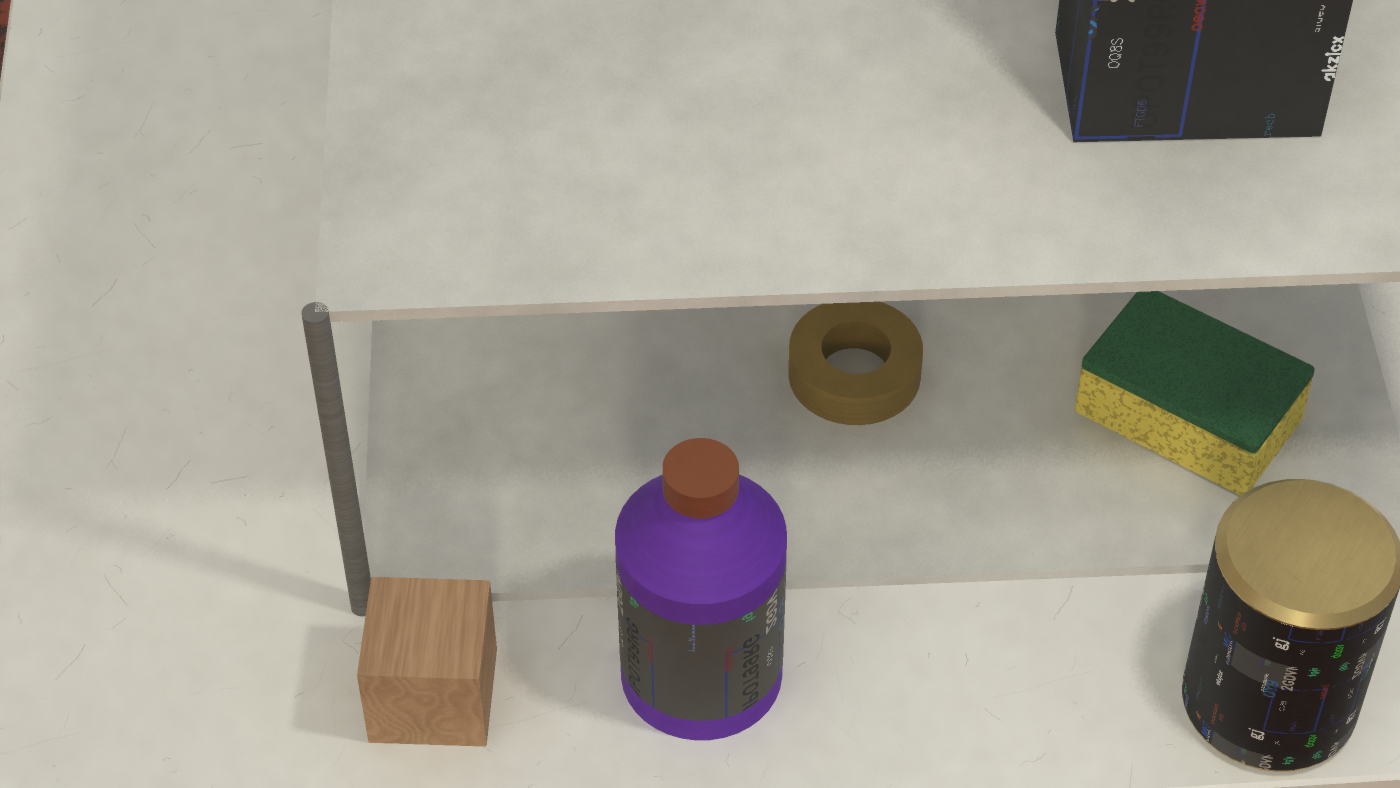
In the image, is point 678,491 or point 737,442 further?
point 737,442

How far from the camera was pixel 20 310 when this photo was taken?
1.323 meters

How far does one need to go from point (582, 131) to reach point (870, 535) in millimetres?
232

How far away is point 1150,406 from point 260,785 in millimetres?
423

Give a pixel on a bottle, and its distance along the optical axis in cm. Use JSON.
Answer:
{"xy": [701, 595], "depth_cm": 109.0}

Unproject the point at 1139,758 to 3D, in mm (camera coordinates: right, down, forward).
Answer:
(184, 152, 1159)

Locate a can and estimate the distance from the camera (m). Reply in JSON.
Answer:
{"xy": [1290, 623], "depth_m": 1.073}

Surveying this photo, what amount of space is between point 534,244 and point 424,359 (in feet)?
0.728

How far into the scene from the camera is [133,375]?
1.297m

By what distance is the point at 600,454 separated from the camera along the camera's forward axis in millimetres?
1258

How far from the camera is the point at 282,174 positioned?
4.533ft

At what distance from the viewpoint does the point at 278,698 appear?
1.180 meters

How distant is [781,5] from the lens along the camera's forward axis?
117.6 cm

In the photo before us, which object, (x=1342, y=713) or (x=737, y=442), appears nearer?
(x=1342, y=713)

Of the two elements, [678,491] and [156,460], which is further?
[156,460]

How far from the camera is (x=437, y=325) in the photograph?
1.308 metres

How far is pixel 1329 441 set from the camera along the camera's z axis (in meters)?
1.261

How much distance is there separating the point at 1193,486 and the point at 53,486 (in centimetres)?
51.4

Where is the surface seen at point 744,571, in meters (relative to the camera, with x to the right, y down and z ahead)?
(0.018, 0.070, 1.093)
